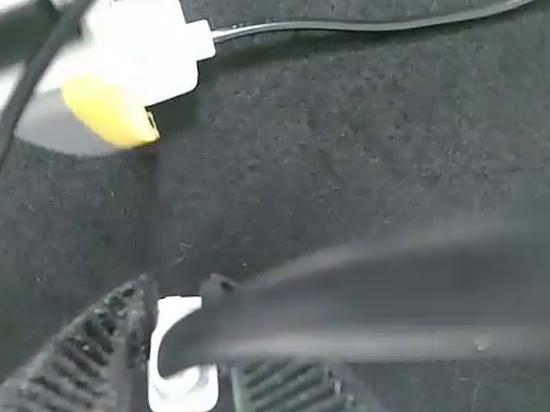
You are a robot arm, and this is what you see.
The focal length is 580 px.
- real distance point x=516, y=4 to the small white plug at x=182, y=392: 181 millimeters.
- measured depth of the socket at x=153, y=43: 181 millimeters.
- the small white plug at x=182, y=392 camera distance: 115 millimeters.
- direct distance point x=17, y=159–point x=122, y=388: 121 millimeters.
